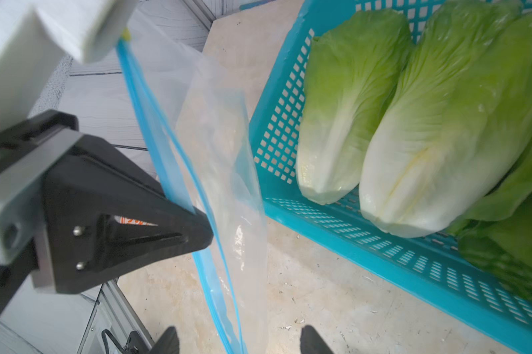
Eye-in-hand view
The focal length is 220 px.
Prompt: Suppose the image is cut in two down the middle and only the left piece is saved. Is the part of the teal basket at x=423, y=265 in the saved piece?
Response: No

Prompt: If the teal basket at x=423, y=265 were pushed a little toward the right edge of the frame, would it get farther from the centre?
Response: Yes

